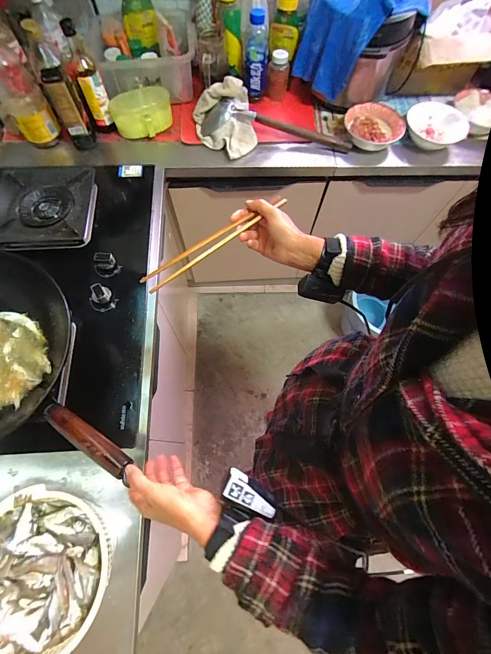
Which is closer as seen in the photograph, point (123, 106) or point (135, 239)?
point (123, 106)

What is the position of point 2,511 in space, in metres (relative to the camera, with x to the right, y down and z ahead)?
(-0.340, 0.259, 0.434)

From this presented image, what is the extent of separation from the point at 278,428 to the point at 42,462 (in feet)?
1.53

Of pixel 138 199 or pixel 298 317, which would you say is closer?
pixel 138 199

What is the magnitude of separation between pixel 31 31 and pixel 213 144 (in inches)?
16.92

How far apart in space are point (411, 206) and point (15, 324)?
1264 millimetres

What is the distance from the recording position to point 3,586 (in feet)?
1.40

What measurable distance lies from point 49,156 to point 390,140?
37.05 inches

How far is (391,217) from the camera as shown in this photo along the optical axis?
118.3 cm

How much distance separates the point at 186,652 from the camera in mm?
999

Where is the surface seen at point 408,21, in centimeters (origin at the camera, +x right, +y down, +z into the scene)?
(38.7, -72.7, 73.9)

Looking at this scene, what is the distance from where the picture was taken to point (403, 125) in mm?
850

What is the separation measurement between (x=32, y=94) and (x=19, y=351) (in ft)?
2.14

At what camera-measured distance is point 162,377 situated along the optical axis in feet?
4.21

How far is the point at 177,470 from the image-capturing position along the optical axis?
0.45 metres

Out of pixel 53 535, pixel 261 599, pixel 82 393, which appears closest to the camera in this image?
pixel 261 599

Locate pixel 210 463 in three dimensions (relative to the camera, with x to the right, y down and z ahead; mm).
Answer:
(-140, 541, 1229)

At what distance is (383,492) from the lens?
0.25m

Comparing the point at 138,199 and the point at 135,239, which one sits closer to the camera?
the point at 138,199

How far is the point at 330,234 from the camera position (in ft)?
4.10

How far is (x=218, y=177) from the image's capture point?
887 mm

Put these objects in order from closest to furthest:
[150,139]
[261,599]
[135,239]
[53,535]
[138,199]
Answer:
1. [261,599]
2. [53,535]
3. [150,139]
4. [138,199]
5. [135,239]

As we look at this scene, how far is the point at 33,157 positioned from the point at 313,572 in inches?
43.26
